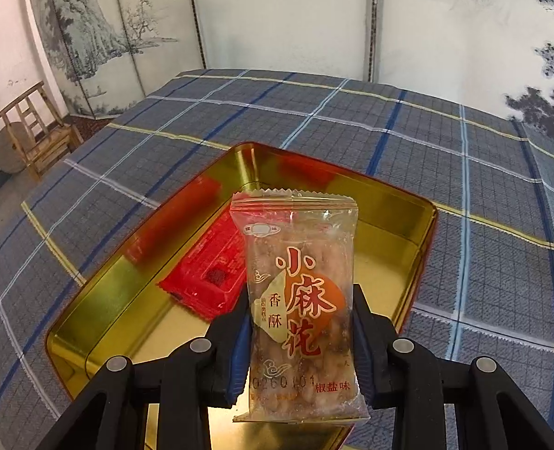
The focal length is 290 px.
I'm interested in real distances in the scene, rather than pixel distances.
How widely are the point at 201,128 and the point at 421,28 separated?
1.582 feet

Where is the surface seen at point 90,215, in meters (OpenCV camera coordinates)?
(-0.219, -0.009, 0.281)

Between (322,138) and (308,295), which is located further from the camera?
(322,138)

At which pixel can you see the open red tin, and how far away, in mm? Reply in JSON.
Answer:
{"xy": [419, 223], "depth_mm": 191}

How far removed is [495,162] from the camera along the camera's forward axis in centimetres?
27.4

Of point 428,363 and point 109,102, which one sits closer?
point 428,363

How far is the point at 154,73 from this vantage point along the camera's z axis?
0.94m

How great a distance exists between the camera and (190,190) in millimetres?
221

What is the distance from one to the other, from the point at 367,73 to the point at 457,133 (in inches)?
13.24

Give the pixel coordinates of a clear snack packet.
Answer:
(299,307)

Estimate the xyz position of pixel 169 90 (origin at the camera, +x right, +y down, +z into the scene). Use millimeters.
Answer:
(-227, -273, 514)

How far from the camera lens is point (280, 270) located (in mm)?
108

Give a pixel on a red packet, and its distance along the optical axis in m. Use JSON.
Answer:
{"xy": [211, 270], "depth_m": 0.202}

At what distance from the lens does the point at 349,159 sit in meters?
0.29

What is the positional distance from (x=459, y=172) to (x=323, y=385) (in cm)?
28.0

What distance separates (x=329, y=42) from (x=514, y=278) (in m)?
0.61

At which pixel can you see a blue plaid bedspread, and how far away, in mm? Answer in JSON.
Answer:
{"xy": [484, 191], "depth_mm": 245}

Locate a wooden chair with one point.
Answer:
[40, 131]

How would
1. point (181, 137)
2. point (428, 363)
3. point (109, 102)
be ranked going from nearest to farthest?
point (428, 363), point (181, 137), point (109, 102)

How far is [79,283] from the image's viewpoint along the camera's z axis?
0.721 feet

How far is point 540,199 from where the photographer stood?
0.22 metres

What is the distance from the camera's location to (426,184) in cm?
25.9
